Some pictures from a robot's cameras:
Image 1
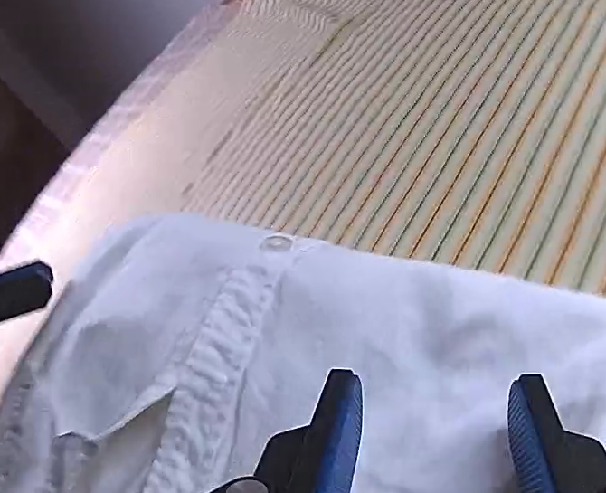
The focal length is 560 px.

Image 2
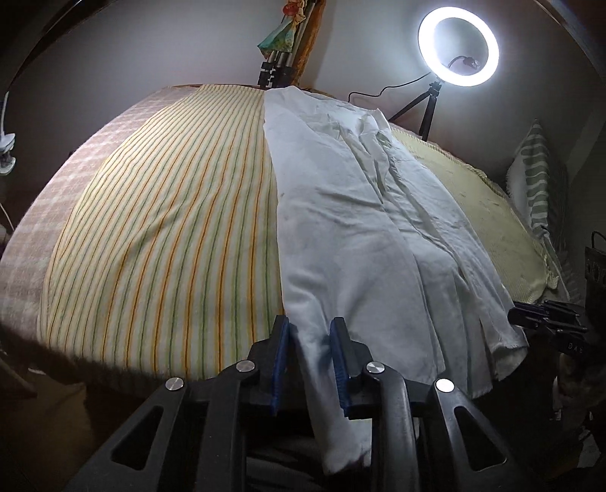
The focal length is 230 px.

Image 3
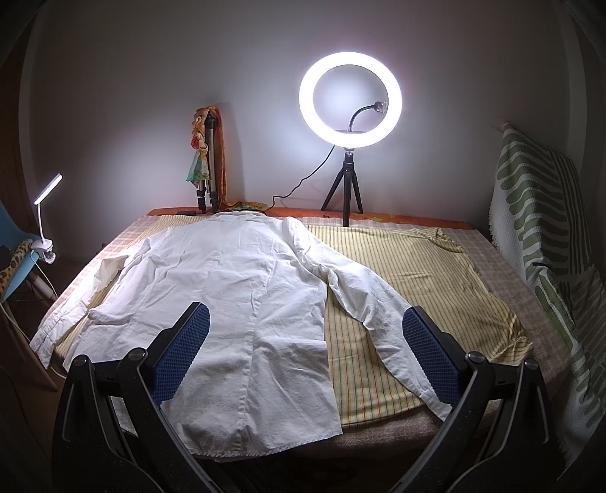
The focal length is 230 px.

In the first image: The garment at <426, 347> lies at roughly 5.9 inches from the camera.
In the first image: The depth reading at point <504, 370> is 5.2 inches.
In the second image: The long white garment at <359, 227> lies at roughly 6.6 inches from the camera.
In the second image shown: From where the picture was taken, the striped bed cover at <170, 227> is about 5.8 inches away.
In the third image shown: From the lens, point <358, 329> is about 13.6 inches away.
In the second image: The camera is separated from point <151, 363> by 3.8 inches.
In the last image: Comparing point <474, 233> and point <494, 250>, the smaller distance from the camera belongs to point <494, 250>.
